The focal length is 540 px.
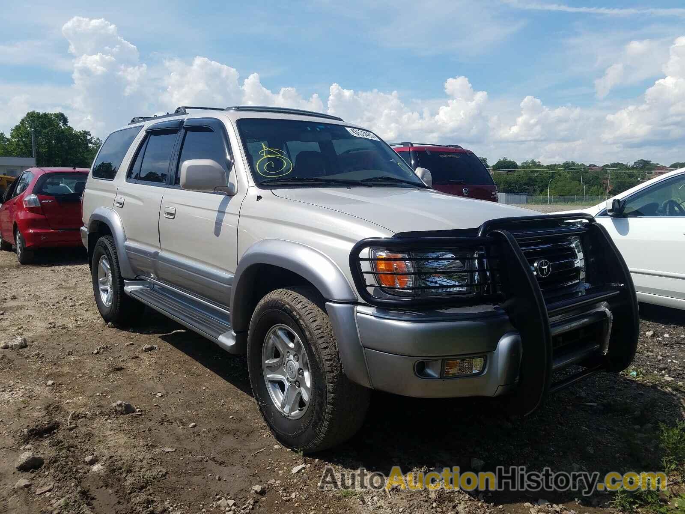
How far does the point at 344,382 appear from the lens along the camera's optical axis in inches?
106

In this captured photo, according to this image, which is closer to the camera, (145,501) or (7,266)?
(145,501)

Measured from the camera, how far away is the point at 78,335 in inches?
205

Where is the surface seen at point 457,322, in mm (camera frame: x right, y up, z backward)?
(518, -295, -2441)

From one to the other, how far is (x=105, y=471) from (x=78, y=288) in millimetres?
5211

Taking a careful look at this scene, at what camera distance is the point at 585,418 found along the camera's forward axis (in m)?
3.48

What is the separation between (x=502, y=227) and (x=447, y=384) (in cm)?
85

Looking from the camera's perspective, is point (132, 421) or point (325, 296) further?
point (132, 421)

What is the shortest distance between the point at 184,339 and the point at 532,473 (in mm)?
3436

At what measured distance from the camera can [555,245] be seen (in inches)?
118

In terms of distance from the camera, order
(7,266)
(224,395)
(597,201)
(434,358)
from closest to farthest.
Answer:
(434,358) → (224,395) → (7,266) → (597,201)

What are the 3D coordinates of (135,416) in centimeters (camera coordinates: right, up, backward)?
(-134, -103, -350)

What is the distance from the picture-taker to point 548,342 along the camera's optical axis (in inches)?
97.3

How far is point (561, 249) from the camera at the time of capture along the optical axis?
304cm

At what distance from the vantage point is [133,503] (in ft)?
8.45

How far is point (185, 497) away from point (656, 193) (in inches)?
206

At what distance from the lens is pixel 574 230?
3.10m

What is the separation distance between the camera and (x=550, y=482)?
279 cm

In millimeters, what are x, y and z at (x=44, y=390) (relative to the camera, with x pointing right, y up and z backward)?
(-2138, -956, -3873)

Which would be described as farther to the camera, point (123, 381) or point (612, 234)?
point (612, 234)

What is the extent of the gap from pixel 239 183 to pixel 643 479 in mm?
2876

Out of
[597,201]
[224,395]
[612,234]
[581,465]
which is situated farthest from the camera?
[597,201]

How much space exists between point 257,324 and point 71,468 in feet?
3.99
